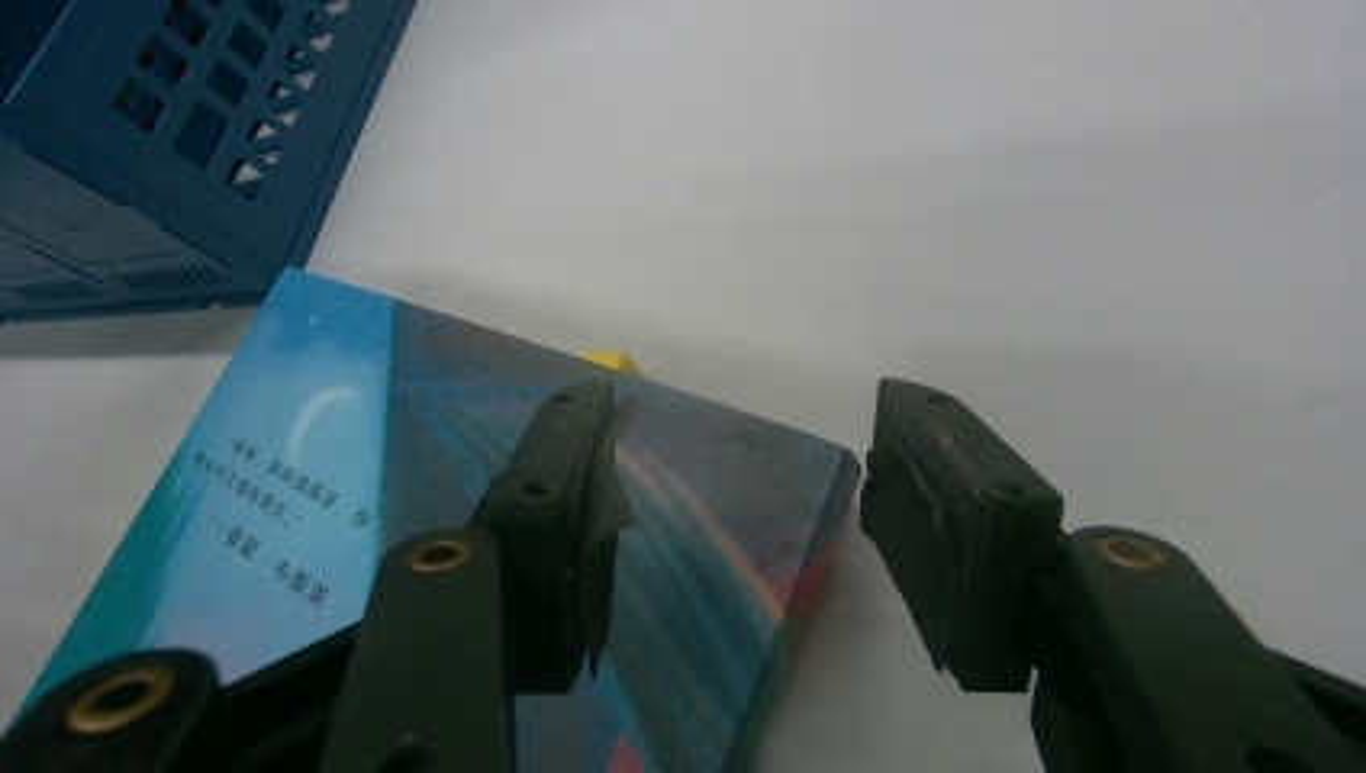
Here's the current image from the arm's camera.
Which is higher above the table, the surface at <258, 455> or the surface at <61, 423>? The surface at <258, 455> is higher.
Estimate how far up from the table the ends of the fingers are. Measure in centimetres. I'd estimate 4.6 centimeters.
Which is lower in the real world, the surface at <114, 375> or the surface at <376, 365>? It's the surface at <114, 375>.
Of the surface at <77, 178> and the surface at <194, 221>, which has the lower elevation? It's the surface at <194, 221>.
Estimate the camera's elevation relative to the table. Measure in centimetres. It's 14.6 centimeters up.
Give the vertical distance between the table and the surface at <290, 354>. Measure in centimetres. It's 3.7 centimeters up.
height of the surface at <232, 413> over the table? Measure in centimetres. Its height is 3.6 centimeters.
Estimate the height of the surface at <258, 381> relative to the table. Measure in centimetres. Its height is 3.7 centimeters.
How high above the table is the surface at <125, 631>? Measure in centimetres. Its height is 3.5 centimeters.
